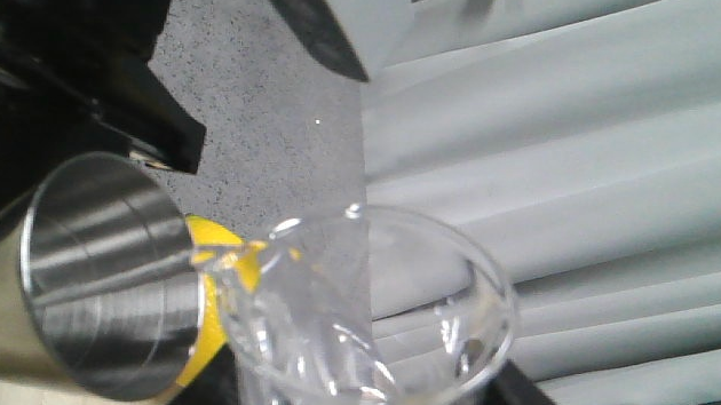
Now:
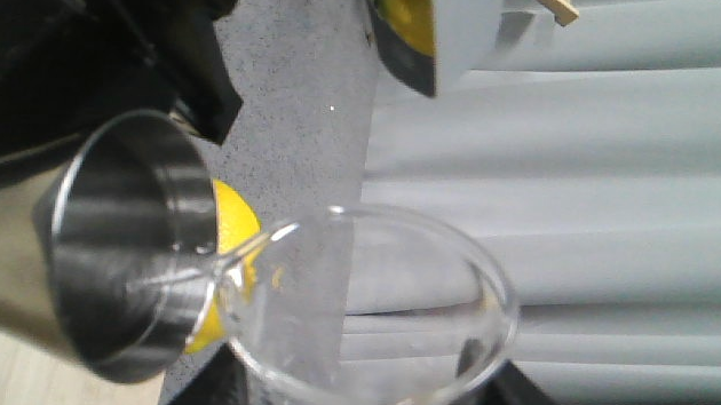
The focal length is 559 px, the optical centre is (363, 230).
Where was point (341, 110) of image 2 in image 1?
[328, 121]
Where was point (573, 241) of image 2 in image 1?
[587, 198]
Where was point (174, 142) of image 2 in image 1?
moved
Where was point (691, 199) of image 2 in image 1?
[699, 128]
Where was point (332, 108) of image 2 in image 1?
[318, 121]
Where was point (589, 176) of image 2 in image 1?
[591, 129]
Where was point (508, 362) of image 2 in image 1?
on the gripper
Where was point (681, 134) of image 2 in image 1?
[674, 65]
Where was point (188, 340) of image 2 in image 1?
moved
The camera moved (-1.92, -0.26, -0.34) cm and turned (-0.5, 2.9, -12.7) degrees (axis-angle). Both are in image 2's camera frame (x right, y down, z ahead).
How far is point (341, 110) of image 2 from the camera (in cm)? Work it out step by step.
Match in image 1: (328, 121)
Lens distortion: small
Without the rotation = (328, 121) rotated by (0.5, -2.9, 12.7) degrees = (325, 107)
Disparity in x = 325 - 341 = -16 px
Pixels from centre = 325 - 363 = -38 px
Depth = (focal length * move right - pixels from centre * move ahead) / disparity = (559 * (-1.92) - (-38) * (-0.34)) / (-16) = (-1073.28 - 12.92) / (-16) = -1086.2 / (-16) = 67.9 cm
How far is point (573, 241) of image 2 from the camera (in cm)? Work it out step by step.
Match in image 1: (587, 198)
Lens distortion: small
Without the rotation = (587, 198) rotated by (0.5, -2.9, 12.7) degrees = (557, 240)
Disparity in x = 557 - 573 = -16 px
Pixels from centre = 557 - 363 = 194 px
Depth = (focal length * move right - pixels from centre * move ahead) / disparity = (559 * (-1.92) - 194 * (-0.34)) / (-16) = (-1073.28 - (-65.96)) / (-16) = -1007.32 / (-16) = 63.0 cm
